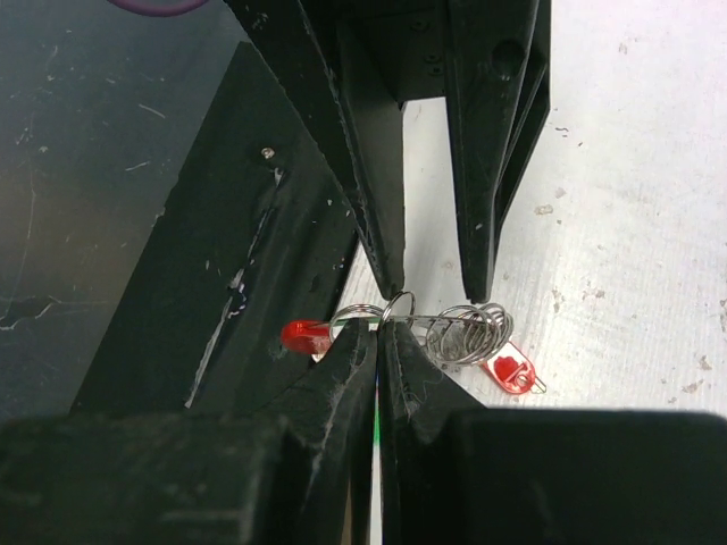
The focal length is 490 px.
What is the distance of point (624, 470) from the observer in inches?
1.22

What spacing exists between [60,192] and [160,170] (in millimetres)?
73

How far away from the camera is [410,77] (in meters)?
0.173

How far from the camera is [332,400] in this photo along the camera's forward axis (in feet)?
0.281

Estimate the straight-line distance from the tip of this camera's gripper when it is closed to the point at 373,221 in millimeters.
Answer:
35

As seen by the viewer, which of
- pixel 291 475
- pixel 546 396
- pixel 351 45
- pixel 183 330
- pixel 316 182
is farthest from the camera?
pixel 316 182

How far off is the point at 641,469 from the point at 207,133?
0.367 m

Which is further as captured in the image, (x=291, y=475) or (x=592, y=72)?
(x=592, y=72)

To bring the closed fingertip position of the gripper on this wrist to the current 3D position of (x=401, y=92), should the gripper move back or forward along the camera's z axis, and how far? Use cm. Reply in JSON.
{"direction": "forward", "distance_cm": 3.2}

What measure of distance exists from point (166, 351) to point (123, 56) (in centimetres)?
23.9

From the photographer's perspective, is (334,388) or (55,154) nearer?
(334,388)

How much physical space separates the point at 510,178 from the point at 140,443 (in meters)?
0.157

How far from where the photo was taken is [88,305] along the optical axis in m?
0.326

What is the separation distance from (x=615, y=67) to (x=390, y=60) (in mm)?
255

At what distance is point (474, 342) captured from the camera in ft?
0.562

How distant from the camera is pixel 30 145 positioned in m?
0.369

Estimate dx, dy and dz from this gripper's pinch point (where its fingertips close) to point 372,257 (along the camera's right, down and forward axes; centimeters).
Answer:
(-0.1, -2.3, 1.3)

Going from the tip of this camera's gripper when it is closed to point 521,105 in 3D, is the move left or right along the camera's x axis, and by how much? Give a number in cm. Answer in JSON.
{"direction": "right", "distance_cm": 4.7}

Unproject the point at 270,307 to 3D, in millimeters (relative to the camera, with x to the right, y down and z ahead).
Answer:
(-57, 22, 312)

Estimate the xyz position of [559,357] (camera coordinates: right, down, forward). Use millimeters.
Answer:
(115, 50, 283)

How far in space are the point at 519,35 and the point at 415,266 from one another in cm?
20.4

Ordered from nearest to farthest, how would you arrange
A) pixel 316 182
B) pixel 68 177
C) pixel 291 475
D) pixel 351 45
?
pixel 291 475 → pixel 351 45 → pixel 316 182 → pixel 68 177

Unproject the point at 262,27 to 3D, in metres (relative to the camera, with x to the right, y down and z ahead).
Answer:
(-0.026, -0.063, 0.127)

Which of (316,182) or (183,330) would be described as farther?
(316,182)

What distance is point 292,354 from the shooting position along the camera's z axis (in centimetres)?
30.2

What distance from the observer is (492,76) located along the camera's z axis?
0.121 metres

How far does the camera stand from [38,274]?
1.105 ft
